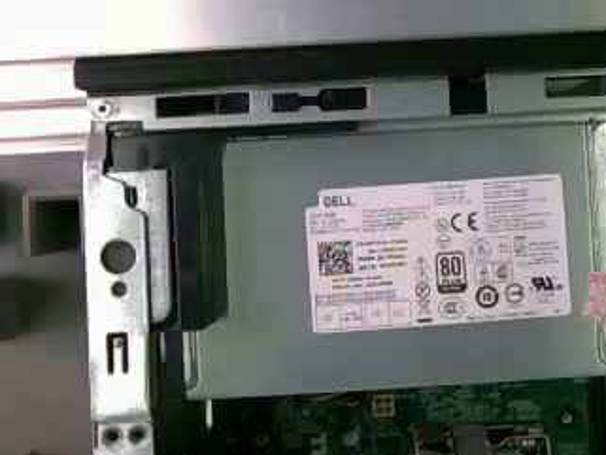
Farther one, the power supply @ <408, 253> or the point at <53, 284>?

point at <53, 284>

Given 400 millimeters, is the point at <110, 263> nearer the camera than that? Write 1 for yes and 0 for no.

1

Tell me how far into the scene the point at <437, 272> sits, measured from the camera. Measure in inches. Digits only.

8.7

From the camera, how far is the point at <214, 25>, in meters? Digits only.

0.386

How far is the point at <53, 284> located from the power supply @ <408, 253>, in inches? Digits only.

9.2

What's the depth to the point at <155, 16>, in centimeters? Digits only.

38.9

